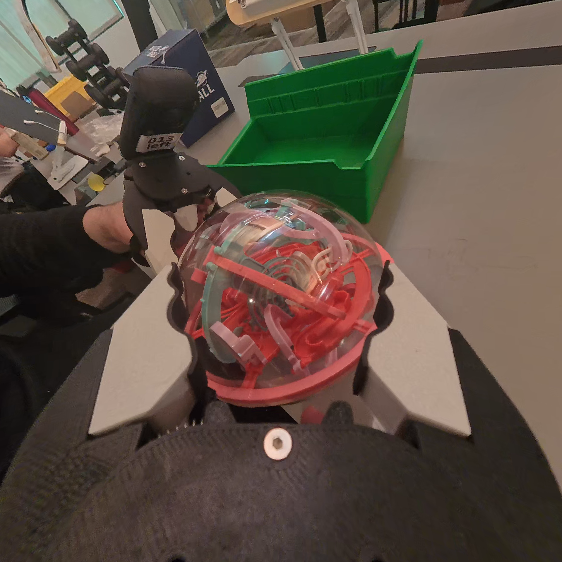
**Question:** What's the extra depth of the spot at pixel (x=11, y=367) beyond the spot at pixel (x=248, y=238)? Answer in a sentence.
**Answer:** I'd say 135 mm.

**Question:** Compute the depth of the spot at pixel (x=416, y=17) in camera coordinates. Answer in a sentence.
**Answer:** I'd say 1905 mm.

**Question:** Along the viewing direction, how far away is the green bin at (x=319, y=146)? Answer in a sentence.
**Answer:** It's 421 mm away.

**Question:** Let me know the depth of the maze ball at (x=278, y=299). Tell me briefly.
**Answer:** Somewhere near 137 mm.

**Question:** The spot at pixel (x=71, y=264) — depth? Answer in a sentence.
**Answer:** It's about 317 mm away.

**Question:** So how far away from us is the spot at pixel (x=244, y=61) in this picture? Tell me briefly.
**Answer:** Estimated at 817 mm.

